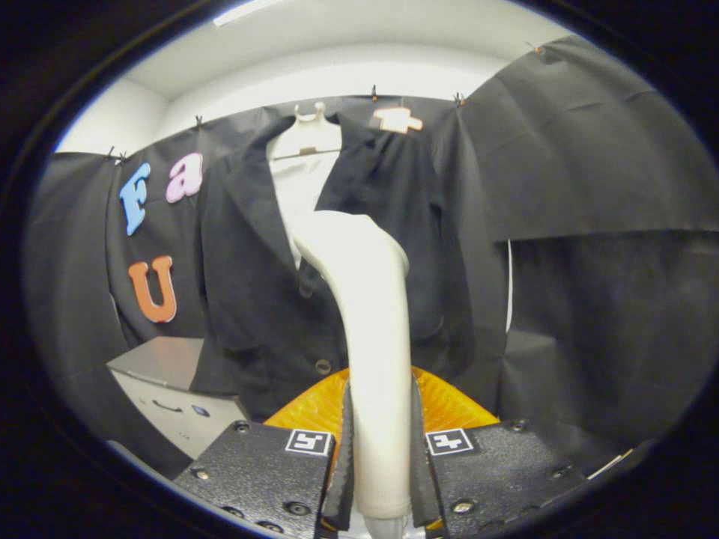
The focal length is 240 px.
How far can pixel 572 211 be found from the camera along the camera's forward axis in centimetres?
38.7

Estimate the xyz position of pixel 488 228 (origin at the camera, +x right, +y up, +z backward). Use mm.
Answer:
(445, 166, -744)

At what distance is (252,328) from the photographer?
30.2 centimetres

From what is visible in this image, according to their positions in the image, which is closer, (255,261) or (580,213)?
(255,261)

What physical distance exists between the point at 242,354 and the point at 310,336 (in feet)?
0.37

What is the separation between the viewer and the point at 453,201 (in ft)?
2.73

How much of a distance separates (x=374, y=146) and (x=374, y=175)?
0.213 ft

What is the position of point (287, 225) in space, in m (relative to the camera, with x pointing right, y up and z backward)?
(-0.100, 0.069, -0.320)

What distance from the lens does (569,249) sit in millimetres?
469

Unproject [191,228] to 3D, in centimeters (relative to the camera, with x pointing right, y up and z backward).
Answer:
(-64.4, 17.6, -73.5)

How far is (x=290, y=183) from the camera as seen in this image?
0.32 meters

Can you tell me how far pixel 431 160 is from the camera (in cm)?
33.7

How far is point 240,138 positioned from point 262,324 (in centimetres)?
84.1

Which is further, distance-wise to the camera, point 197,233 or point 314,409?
point 197,233

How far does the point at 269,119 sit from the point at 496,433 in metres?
1.06

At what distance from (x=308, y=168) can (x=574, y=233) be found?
1.944ft

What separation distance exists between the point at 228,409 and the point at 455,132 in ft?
3.97

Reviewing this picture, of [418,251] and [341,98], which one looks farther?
[341,98]

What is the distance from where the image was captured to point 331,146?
0.34m

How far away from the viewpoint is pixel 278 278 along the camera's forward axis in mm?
303

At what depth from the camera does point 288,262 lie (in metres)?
0.29

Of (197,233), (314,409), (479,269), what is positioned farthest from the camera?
(479,269)

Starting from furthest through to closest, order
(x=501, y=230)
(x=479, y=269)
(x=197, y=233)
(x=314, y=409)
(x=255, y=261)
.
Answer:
(x=479, y=269)
(x=501, y=230)
(x=197, y=233)
(x=255, y=261)
(x=314, y=409)
